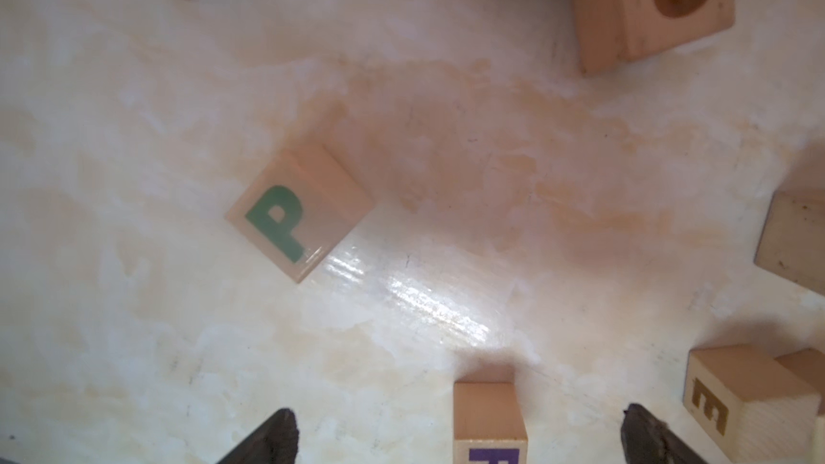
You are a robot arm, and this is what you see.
The plain block located at (822, 248) lies at roughly 11.2 centimeters from the camera.
In the plane perpendicular to the gripper's axis, the tool must move to align with the plain block located at (822, 248) by 12.9 centimeters right and 3.5 centimeters up.
